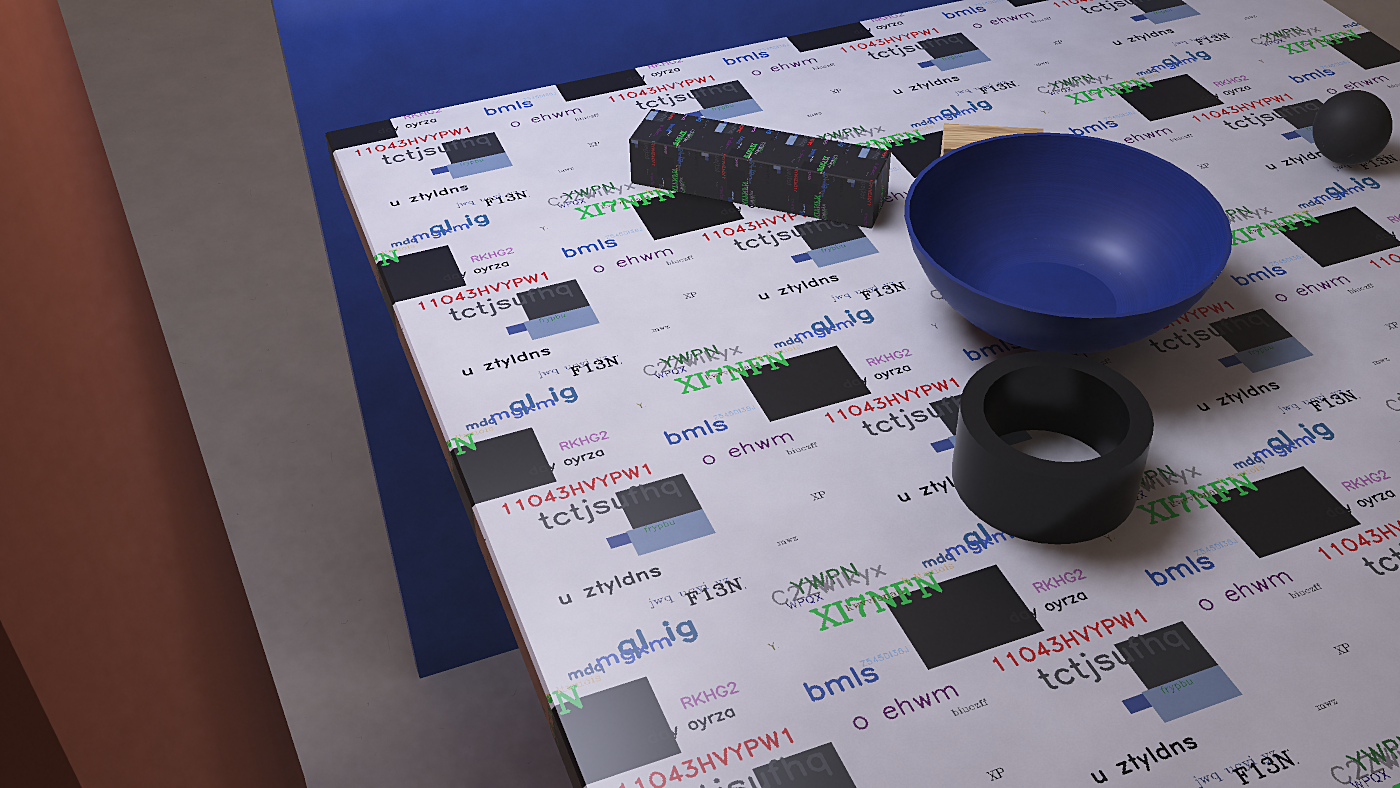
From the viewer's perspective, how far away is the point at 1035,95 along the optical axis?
113.7cm

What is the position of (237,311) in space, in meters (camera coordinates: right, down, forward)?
(-0.654, -0.117, 2.155)

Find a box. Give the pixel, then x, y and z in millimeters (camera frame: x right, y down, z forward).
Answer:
(760, 167), at (40, -150, 1010)

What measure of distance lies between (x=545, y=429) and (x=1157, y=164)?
1.364 feet

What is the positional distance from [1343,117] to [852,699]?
578 millimetres

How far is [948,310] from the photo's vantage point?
0.94m

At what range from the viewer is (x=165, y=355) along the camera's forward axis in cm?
113.0

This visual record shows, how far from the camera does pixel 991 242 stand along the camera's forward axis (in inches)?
38.47

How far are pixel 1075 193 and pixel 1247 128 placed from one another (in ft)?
0.67

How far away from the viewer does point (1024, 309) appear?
0.84m

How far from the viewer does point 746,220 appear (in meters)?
1.02

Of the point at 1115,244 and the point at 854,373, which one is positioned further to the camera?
the point at 1115,244

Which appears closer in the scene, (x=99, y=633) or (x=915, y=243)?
(x=99, y=633)

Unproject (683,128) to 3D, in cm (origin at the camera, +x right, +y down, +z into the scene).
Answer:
(-1.1, -18.1, 104.0)

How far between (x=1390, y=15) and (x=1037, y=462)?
2370mm

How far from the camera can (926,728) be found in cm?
71.0

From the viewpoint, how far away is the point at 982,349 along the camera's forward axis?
0.92 metres

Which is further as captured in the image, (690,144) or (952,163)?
(690,144)
